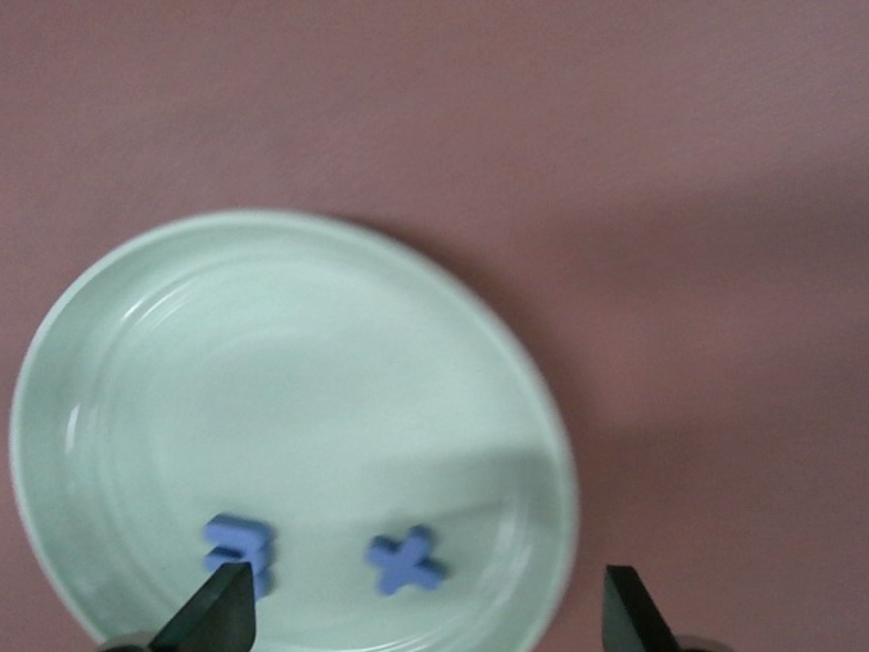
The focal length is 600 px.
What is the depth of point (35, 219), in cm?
21.4
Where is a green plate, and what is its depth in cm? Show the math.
Pixel: (279, 368)
Edge pixels: (51, 312), (542, 632)
Size in pixels = √((542 - 51)² + (632 - 312)²) = 586 px
Physical size ≈ 19.6 cm
Depth = focal length × physical size / size in pixels = 600 × 19.6 / 586 = 20.1 cm
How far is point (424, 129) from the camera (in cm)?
19.3
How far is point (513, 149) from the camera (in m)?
0.192
